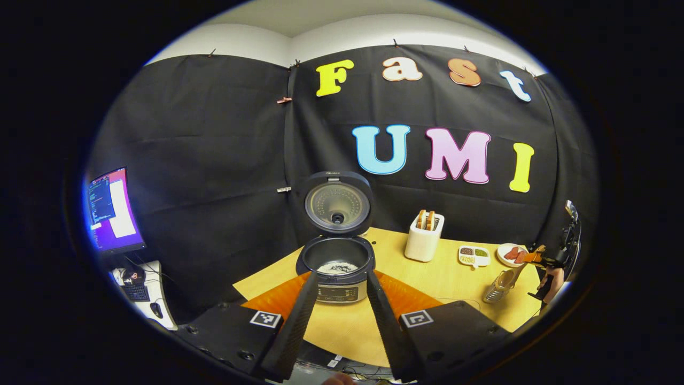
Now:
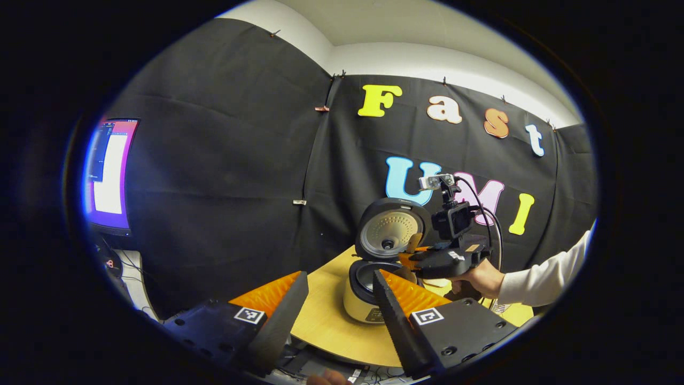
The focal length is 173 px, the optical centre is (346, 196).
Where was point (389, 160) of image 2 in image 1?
[355, 131]
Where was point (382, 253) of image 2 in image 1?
[337, 228]
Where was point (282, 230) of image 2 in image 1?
[274, 218]
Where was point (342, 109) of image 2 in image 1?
[304, 95]
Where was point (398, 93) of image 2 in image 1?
[350, 65]
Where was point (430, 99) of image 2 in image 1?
[384, 63]
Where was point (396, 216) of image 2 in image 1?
[331, 190]
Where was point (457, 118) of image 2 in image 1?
[417, 75]
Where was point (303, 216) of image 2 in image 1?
[291, 201]
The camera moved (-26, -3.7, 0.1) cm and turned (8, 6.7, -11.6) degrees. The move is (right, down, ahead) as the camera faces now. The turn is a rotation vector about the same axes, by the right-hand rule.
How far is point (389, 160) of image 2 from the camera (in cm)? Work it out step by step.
Match in image 1: (355, 131)
Lens distortion: too large to triangulate
Estimated depth ≈ 104.6 cm
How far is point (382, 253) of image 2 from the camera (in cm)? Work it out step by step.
Match in image 1: (337, 228)
Lens distortion: too large to triangulate
Estimated depth ≈ 56.0 cm
